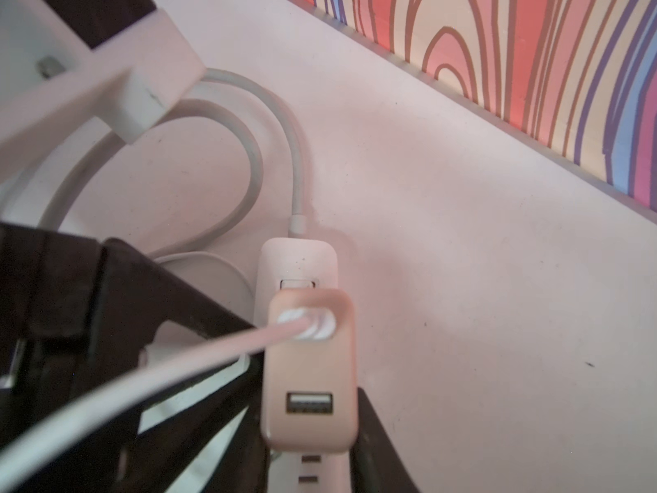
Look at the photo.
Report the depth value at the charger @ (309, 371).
It's 7.5 cm away.
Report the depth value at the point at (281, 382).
It's 7.4 cm away.
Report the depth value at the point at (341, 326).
It's 7.9 cm away.
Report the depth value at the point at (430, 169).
It's 20.9 cm away.
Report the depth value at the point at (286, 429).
It's 7.1 cm away.
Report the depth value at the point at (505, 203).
It's 20.5 cm away.
